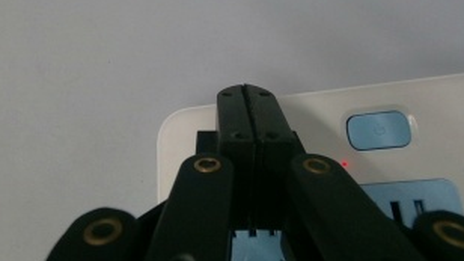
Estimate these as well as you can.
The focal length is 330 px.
Query: Can u tell how long the blue button @ (378, 130) is
Result: 1.7 cm
Query: Give me the range from the camera to the blue button @ (378, 130).
Result: 9.9 cm
Query: I'm curious how wide the blue button @ (378, 130) is.
Result: 1.0 cm
